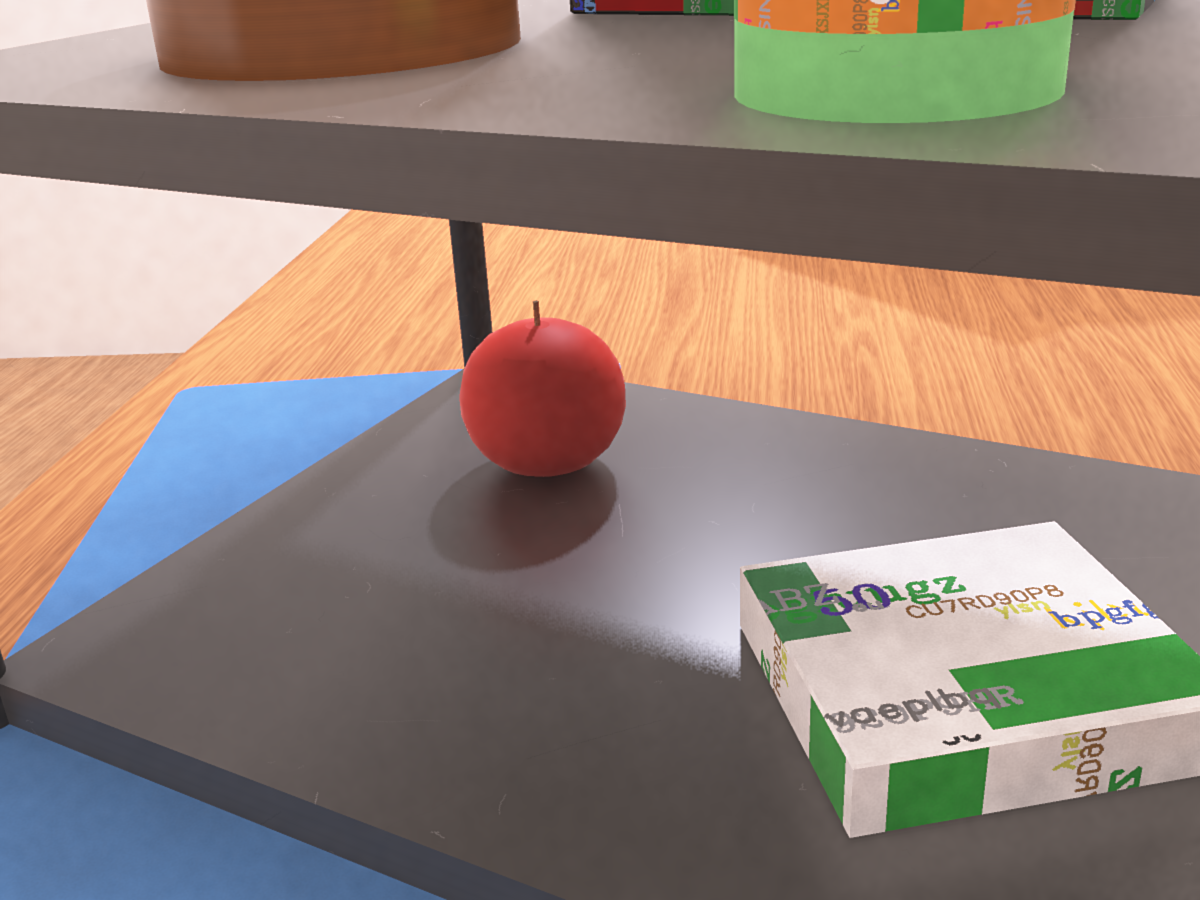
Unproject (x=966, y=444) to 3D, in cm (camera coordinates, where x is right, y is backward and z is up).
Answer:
(15.6, -52.5, 0.2)

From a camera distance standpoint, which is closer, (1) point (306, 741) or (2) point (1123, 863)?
(2) point (1123, 863)

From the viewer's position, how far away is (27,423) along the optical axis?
8.279 ft

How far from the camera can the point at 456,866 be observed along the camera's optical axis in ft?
1.06

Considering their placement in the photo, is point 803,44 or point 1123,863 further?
point 1123,863

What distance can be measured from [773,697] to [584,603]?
0.08 meters

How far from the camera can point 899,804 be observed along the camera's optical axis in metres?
0.32

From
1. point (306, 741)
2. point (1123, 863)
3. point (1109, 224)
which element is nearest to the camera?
point (1109, 224)

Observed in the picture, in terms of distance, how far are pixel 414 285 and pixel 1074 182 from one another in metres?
0.68

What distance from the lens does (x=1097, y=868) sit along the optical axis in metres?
0.31

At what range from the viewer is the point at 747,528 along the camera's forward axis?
0.47 m

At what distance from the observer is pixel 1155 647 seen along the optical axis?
34.9cm

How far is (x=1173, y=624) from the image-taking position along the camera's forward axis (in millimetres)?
400

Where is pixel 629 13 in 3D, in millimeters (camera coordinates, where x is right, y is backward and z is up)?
(9, -375, 133)

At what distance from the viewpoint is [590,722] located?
370 millimetres

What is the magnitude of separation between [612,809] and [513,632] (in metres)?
0.09

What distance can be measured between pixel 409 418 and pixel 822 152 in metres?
0.40

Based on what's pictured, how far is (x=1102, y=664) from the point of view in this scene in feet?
1.13

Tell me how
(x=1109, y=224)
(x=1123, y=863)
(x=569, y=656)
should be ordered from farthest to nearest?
(x=569, y=656)
(x=1123, y=863)
(x=1109, y=224)

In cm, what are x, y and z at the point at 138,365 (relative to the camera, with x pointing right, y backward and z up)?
(-104.5, -279.0, 19.1)

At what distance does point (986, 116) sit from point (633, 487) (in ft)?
0.99

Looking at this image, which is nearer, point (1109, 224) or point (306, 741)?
point (1109, 224)

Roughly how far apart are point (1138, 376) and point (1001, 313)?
0.11 meters
